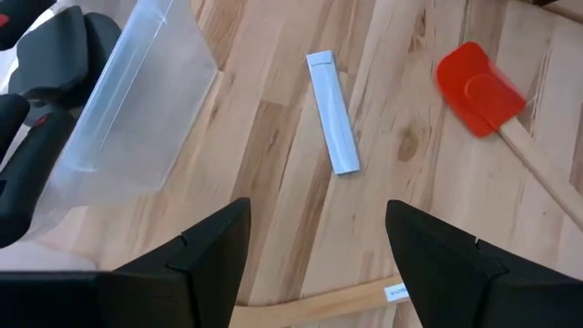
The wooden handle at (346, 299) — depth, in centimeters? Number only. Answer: 27.0
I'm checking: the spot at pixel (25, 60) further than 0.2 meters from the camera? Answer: Yes.
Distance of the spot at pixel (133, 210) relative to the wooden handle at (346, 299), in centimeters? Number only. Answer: 22.4
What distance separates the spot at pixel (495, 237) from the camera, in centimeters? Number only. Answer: 27.8
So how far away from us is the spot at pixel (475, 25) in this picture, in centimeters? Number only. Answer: 31.2
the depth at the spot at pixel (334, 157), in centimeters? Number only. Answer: 29.2
